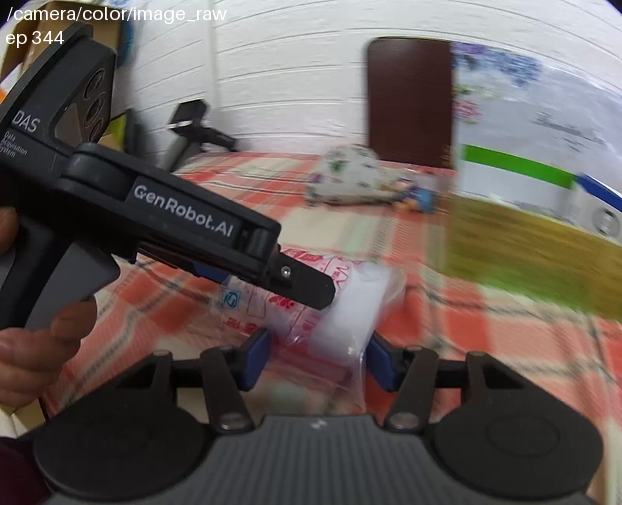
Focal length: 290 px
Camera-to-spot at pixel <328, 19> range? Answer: 416mm
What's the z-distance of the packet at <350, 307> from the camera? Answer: 130mm
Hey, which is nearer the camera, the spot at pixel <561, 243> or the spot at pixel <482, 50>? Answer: The spot at pixel <561, 243>
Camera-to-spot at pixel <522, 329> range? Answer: 160mm
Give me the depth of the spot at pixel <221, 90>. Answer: 583mm
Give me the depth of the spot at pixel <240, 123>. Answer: 621mm
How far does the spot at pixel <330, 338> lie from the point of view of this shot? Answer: 127mm
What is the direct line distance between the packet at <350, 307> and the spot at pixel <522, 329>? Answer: 132mm
